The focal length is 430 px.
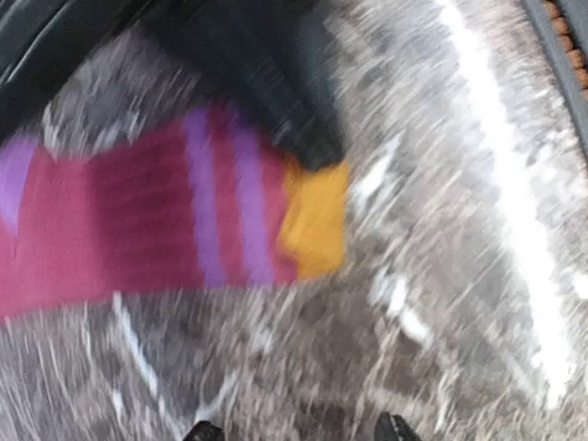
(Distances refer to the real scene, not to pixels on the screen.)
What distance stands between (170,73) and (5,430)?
0.231 metres

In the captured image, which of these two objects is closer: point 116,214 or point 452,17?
point 452,17

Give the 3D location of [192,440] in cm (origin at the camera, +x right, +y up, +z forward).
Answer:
(-2.1, -4.7, 8.0)

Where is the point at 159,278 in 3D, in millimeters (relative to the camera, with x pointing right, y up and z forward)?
(-57, -24, 173)

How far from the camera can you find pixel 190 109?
0.174 m

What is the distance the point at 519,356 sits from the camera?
0.136m

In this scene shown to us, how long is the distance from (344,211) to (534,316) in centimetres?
8.2

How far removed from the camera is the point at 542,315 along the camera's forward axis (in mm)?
135

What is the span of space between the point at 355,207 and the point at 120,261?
10.5 cm

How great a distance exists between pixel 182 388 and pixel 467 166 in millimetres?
145

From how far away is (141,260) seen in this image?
0.573 ft

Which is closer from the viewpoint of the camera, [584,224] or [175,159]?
[584,224]

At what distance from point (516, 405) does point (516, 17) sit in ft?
0.499

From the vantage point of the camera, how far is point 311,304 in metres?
0.157

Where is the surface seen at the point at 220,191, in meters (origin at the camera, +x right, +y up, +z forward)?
(-0.028, 0.011, 0.162)

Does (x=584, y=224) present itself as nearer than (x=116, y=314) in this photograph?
Yes

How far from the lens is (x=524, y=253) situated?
0.139m

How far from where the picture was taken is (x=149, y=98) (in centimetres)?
18.3

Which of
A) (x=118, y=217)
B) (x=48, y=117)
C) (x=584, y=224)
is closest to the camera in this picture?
(x=584, y=224)

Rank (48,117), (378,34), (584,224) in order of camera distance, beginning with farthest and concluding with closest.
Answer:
(48,117)
(378,34)
(584,224)

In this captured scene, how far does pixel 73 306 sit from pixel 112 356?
0.032 m

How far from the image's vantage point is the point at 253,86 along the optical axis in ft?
0.390

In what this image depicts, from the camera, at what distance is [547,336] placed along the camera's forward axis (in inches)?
5.26
